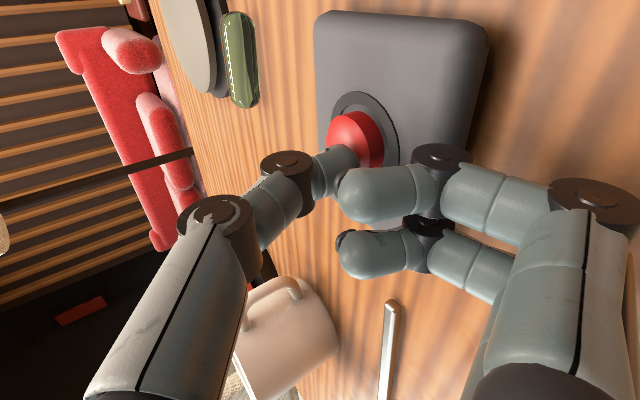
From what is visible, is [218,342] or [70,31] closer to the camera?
[218,342]

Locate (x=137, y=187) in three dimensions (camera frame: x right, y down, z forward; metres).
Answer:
(-1.696, -0.116, 2.941)

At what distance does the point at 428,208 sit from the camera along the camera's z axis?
8.7cm

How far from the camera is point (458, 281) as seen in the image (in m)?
0.092

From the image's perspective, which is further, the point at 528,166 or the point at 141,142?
the point at 141,142

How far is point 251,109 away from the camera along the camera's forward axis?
275mm

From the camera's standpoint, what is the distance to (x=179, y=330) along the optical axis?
0.057m

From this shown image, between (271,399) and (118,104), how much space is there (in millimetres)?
2917

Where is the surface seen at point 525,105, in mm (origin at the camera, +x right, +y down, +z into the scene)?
(62, -29, 96)

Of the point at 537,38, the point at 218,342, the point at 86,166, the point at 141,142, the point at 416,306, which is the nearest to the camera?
the point at 218,342

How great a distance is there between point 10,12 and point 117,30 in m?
1.259

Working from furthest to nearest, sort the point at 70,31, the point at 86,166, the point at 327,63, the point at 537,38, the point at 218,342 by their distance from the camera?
1. the point at 86,166
2. the point at 70,31
3. the point at 327,63
4. the point at 537,38
5. the point at 218,342

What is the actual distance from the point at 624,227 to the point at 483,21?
71 mm

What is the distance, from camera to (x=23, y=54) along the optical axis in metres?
2.851

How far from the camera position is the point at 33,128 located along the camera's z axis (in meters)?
3.122

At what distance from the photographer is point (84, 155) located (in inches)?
133.41

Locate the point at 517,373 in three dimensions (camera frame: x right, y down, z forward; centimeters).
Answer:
(2.5, 2.2, 4.1)

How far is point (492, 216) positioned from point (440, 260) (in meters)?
0.023

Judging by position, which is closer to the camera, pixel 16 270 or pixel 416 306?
pixel 416 306

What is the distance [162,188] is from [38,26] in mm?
1763

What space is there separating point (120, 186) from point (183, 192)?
1.658 m

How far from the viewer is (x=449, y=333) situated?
166 millimetres

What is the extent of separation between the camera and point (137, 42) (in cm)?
185.7
